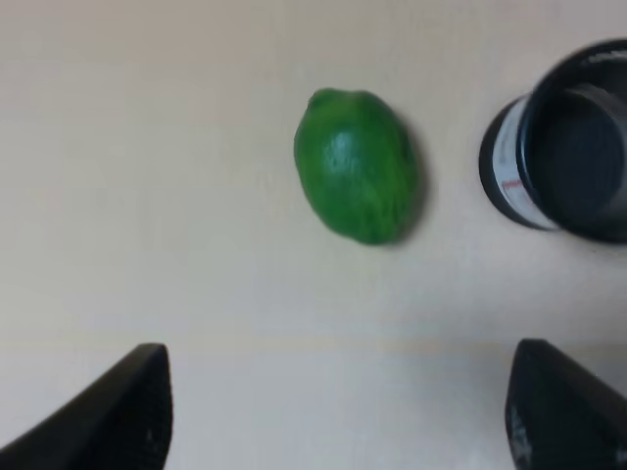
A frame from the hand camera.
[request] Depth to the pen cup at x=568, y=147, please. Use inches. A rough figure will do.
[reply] 10
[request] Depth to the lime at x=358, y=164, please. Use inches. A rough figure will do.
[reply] 11
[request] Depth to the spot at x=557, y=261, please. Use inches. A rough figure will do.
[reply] 13
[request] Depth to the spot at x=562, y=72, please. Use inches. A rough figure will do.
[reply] 9
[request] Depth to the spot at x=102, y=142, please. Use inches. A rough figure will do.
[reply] 13
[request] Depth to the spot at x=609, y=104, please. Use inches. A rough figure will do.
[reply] 9
